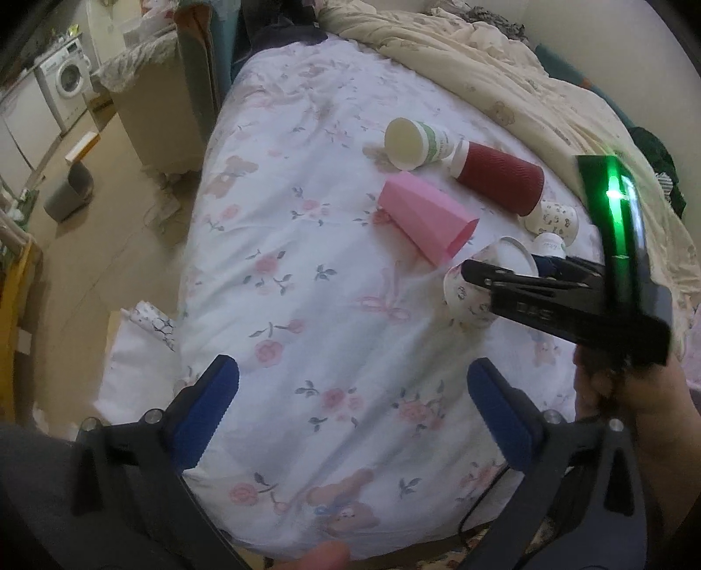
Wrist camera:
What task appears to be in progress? Picking up or arranging cups with grippers.
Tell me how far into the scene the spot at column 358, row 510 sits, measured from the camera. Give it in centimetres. 15.3 centimetres
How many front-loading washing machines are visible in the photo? One washing machine.
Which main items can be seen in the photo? The photo shows several cups on a floral bedsheet, a beige quilt, a washing machine, and a hand holding a black device with a green light.
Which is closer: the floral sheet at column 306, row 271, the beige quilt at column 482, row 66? the floral sheet
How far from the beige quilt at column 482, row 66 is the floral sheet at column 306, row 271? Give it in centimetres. 64.7 centimetres
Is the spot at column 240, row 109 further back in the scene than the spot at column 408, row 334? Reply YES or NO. YES
